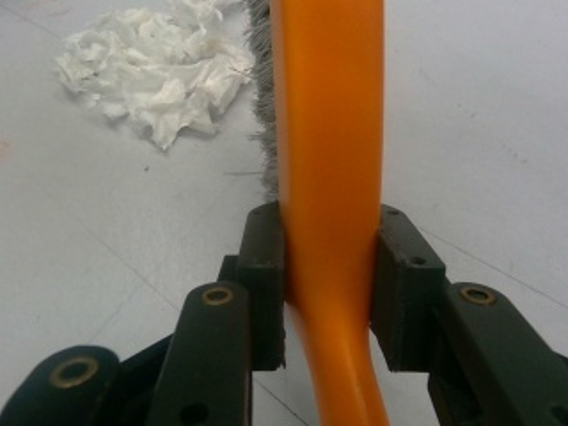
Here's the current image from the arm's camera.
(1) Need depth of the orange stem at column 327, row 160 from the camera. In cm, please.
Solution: Looks like 8.4 centimetres.
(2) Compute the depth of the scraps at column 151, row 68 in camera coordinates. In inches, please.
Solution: The scraps at column 151, row 68 sits about 10.2 inches away.
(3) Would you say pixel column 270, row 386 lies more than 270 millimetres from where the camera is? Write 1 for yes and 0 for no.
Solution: 0
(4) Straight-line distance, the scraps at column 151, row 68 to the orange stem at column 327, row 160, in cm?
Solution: Roughly 21.8 centimetres in a straight line.
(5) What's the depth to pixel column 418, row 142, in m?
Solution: Around 0.191 metres.
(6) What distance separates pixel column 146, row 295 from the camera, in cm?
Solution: It's roughly 17.9 centimetres from the lens.
